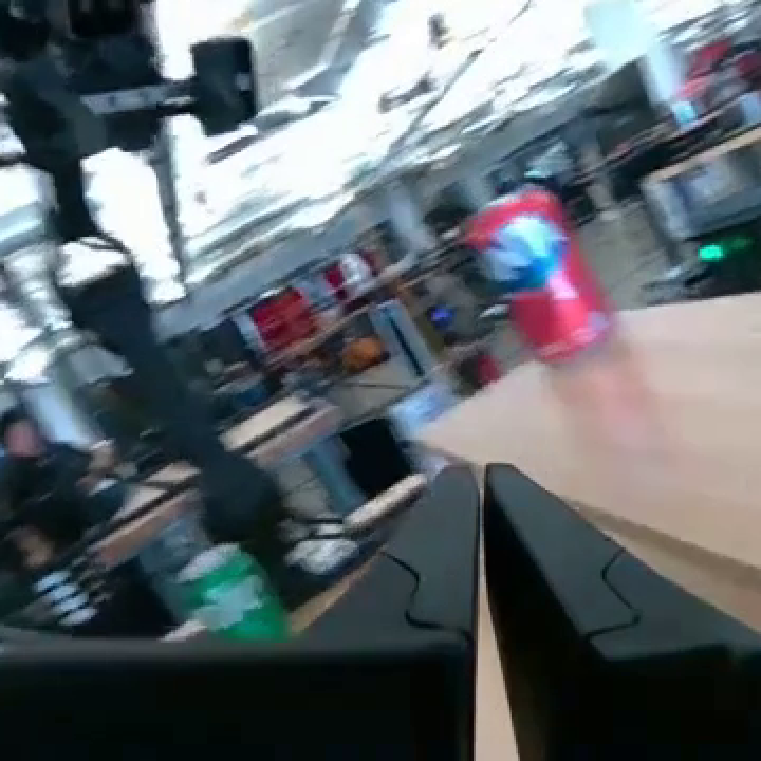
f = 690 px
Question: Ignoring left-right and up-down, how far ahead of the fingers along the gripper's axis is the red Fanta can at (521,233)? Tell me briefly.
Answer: Still 38.4 centimetres.

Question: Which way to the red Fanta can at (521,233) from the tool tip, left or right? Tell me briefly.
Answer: Hmm, right.

